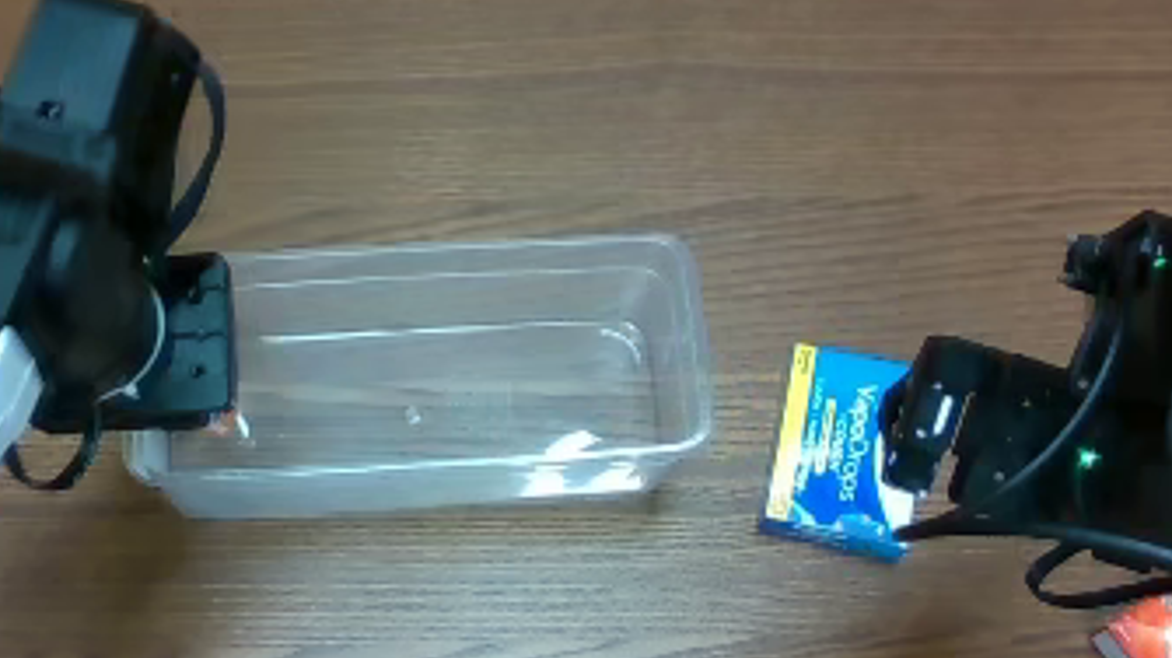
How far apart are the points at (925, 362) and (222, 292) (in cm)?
29.2
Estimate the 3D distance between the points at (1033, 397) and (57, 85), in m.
0.40
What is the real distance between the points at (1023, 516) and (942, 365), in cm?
6.9
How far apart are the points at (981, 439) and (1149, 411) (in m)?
0.07
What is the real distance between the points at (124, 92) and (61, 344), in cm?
9.7
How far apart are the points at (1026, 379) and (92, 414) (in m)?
0.38
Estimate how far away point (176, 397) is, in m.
0.63
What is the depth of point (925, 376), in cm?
66.3
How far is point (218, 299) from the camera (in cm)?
63.9
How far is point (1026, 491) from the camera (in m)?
0.65
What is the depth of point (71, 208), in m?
0.47
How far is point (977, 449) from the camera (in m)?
0.65
